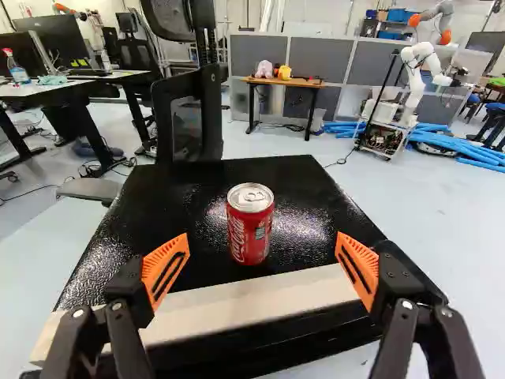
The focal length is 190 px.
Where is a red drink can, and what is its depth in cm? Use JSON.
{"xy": [251, 224], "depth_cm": 21.3}
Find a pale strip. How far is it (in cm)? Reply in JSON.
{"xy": [244, 304], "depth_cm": 22.5}
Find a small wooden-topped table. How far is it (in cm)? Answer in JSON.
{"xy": [284, 81], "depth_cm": 238.9}
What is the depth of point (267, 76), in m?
2.54
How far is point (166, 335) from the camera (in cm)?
19.6
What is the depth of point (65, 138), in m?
2.43
